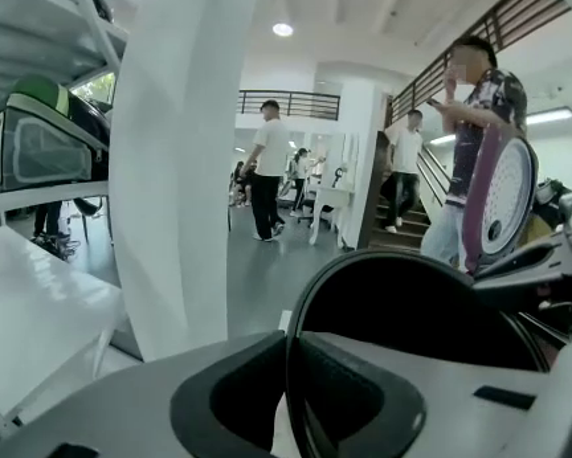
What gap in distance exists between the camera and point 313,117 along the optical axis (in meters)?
5.26

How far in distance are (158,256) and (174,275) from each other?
57 mm

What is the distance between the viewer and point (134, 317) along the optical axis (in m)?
0.46

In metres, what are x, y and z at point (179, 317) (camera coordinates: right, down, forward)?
(-0.262, 0.214, 0.430)

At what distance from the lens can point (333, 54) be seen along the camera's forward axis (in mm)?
4558

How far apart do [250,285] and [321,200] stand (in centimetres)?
145.4

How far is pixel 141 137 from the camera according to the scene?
0.34 m

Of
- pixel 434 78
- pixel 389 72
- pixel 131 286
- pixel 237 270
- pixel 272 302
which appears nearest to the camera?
pixel 131 286

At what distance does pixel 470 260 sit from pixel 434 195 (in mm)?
3292

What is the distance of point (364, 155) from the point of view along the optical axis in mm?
2102

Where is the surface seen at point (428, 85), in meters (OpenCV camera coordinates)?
(2.840, -2.929, 3.014)

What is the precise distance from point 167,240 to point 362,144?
7.998 ft

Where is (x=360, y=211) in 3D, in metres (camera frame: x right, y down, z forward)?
(0.868, -0.212, 2.234)

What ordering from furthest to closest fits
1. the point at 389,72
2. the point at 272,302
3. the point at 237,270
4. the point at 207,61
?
the point at 389,72 → the point at 237,270 → the point at 272,302 → the point at 207,61

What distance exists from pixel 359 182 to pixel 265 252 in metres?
1.38

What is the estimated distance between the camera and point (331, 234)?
310.5 cm

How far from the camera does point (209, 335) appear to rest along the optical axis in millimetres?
577

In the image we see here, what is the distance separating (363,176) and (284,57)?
16.711 ft

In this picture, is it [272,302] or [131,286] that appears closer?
[131,286]

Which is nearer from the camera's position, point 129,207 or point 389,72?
point 129,207

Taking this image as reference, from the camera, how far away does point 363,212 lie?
7.238 ft

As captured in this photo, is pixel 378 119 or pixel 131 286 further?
pixel 378 119

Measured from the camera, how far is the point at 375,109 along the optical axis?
6.415 ft
